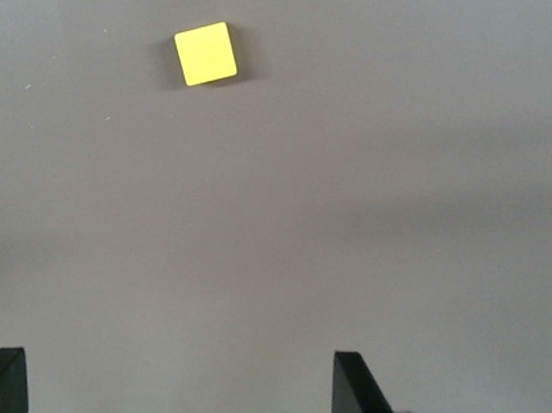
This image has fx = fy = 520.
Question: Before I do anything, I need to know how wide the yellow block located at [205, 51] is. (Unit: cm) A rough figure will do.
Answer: 5 cm.

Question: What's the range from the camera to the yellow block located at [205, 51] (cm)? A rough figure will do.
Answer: 49 cm.

